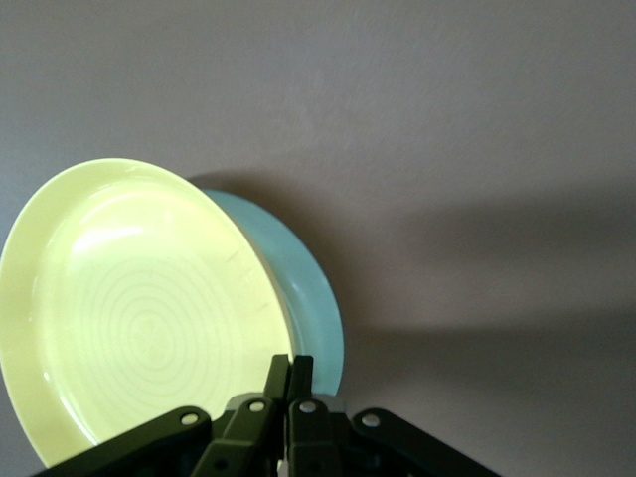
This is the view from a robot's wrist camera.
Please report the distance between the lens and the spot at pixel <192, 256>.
about 19.8 cm
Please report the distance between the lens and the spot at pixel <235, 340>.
about 19.7 cm
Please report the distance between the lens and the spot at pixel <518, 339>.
about 19.0 cm
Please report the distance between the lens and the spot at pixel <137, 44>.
about 23.3 cm
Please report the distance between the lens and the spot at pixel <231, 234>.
about 18.5 cm
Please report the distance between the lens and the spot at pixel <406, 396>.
about 21.5 cm
